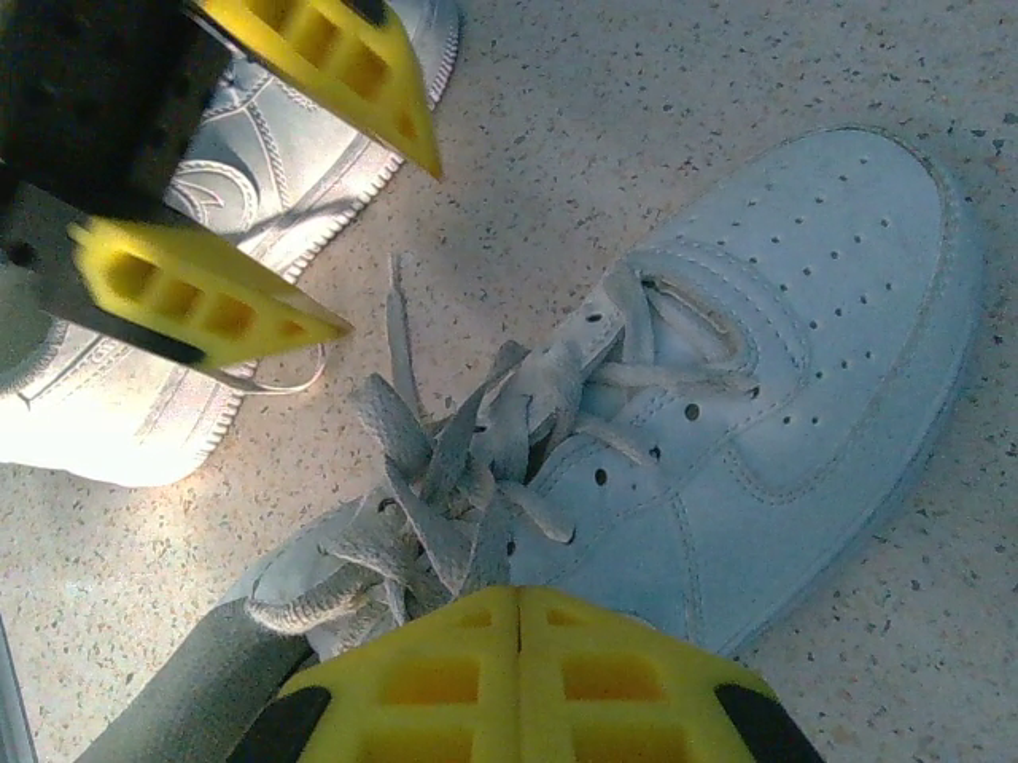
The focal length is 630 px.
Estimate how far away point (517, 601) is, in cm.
8.4
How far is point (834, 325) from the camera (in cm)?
14.0
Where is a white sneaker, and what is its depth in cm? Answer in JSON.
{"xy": [740, 404], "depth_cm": 13.8}
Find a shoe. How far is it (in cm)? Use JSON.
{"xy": [274, 175], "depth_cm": 25.2}
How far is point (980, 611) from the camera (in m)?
0.161
